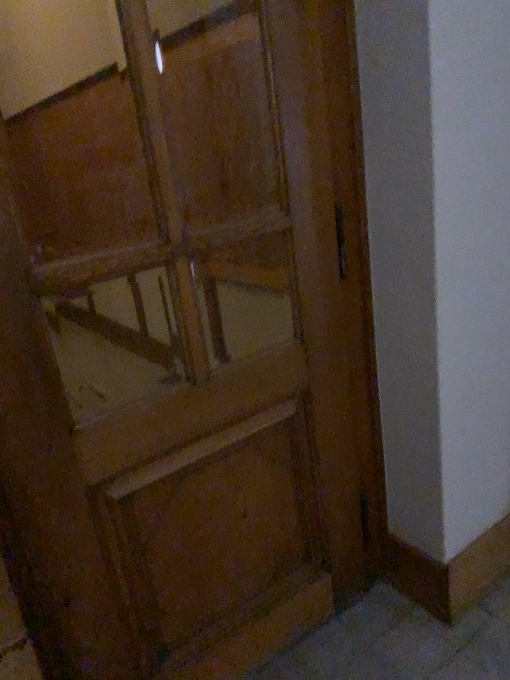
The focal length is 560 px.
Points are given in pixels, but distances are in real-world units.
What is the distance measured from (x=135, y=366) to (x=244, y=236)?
2.29 metres

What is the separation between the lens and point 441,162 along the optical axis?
5.06 ft

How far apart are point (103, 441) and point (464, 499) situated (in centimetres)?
125

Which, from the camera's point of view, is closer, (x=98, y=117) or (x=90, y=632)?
(x=90, y=632)

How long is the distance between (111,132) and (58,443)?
3.67 metres

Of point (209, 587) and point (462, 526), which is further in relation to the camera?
point (462, 526)

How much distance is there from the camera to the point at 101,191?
4.76 meters

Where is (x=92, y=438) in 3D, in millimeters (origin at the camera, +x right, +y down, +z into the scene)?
(-385, 253, 1345)

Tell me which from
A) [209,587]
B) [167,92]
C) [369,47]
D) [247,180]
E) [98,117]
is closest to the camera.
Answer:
[369,47]

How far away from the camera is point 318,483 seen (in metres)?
1.84

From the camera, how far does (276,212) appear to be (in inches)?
111

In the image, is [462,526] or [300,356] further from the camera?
[462,526]

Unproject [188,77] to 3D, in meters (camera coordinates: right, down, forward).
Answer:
(-0.36, -1.42, 3.13)

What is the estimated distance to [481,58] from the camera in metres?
1.54

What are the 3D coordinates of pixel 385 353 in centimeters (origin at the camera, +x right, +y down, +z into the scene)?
(43, 7, 183)

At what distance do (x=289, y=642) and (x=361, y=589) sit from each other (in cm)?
35

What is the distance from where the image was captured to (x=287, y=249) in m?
1.60

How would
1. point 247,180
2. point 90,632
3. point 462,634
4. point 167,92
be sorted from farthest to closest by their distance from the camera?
point 167,92, point 247,180, point 462,634, point 90,632

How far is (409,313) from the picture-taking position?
1.69 m

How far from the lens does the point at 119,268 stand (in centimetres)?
134

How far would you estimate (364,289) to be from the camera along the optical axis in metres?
1.79

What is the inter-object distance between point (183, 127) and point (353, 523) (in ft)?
7.84

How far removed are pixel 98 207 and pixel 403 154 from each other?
151 inches
